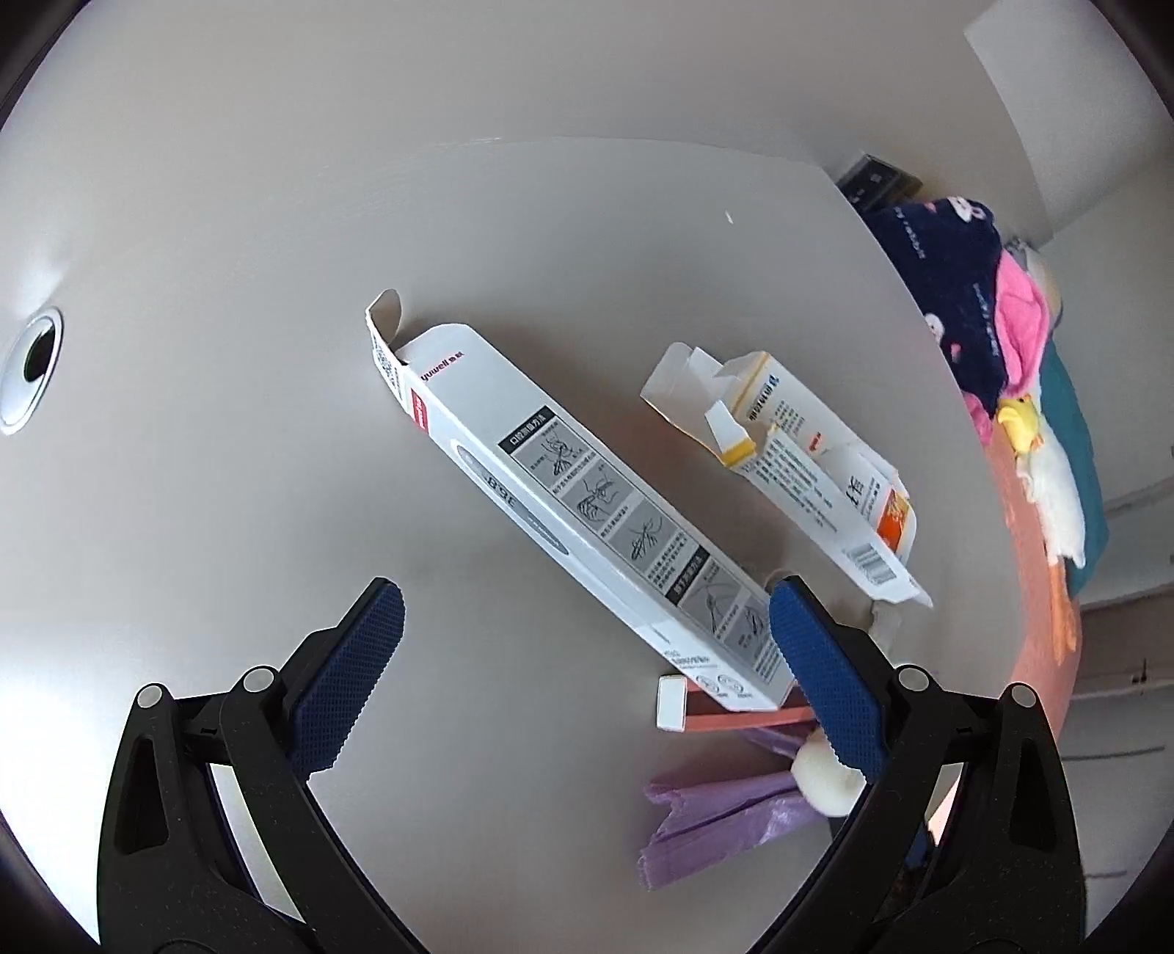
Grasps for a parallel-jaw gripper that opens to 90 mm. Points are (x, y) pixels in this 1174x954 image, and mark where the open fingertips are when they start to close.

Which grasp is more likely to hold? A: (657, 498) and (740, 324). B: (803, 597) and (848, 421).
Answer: B

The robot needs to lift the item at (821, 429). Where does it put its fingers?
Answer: [[779, 575], [839, 412]]

